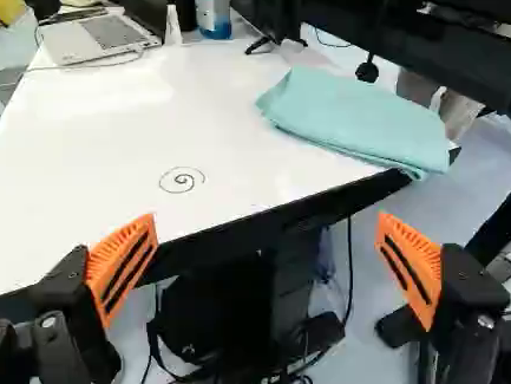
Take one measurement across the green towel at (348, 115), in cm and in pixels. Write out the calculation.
True size ≈ 28.1 cm
Endpoints: (269, 88), (449, 151)
Apparent size = √((449 - 269)² + (151 - 88)²) = 191 px
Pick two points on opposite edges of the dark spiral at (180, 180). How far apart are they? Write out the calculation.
True size ≈ 5.3 cm
Endpoints: (159, 180), (204, 180)
Apparent size = 204 - 159 = 45 px
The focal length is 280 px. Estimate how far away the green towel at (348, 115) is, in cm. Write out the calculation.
Distance = focal length × true size / apparent size = 280 × 28.1 / 191 = 41.2 cm
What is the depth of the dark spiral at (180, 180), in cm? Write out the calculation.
Distance = focal length × true size / apparent size = 280 × 5.3 / 45 = 33.0 cm
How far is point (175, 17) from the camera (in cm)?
63.1
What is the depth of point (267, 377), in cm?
82.0
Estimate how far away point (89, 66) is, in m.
0.570
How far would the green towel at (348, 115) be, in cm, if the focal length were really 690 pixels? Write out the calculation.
Distance = focal length × true size / apparent size = 690 × 28.1 / 191 = 101.5 cm
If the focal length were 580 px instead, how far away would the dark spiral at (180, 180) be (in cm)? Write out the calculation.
Distance = focal length × true size / apparent size = 580 × 5.3 / 45 = 68.3 cm
